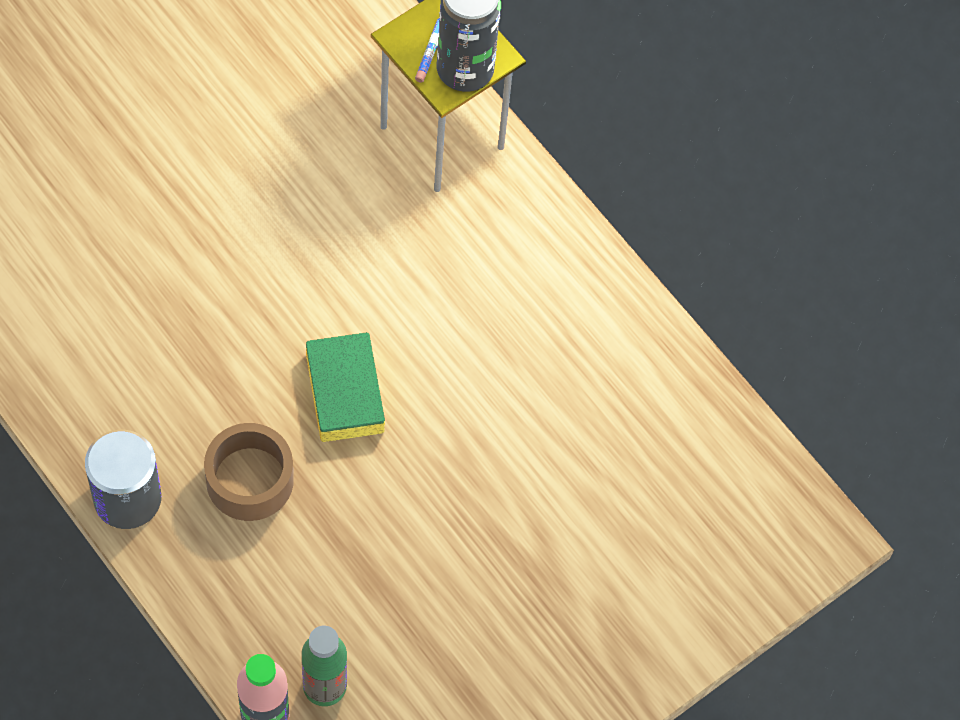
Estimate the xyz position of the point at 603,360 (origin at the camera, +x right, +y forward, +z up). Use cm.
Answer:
(14.0, 292.5, -0.1)

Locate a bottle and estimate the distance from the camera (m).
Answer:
[324, 667], 2.635 m

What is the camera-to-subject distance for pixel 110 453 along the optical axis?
2.731 m

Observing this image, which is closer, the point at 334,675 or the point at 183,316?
the point at 334,675

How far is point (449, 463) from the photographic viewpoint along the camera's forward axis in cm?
286.4

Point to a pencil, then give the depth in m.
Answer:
[428,54], 2.841 m

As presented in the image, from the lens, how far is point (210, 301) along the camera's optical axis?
9.625 feet

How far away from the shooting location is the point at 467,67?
2782 mm

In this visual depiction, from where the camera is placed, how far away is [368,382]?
286.3 centimetres

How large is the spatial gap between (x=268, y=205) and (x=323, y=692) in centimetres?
60.7

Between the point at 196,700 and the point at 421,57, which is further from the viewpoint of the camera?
the point at 196,700

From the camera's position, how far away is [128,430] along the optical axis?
9.012 ft

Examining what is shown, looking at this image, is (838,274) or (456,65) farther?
(838,274)

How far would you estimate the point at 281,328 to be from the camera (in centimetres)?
292.3

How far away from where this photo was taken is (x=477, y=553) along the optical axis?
2.820 meters

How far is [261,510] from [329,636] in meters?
0.236

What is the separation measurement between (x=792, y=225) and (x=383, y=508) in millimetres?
1308

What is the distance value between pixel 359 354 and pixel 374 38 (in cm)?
35.0

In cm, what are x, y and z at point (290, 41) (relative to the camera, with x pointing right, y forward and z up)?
(-22.6, 308.3, 37.9)
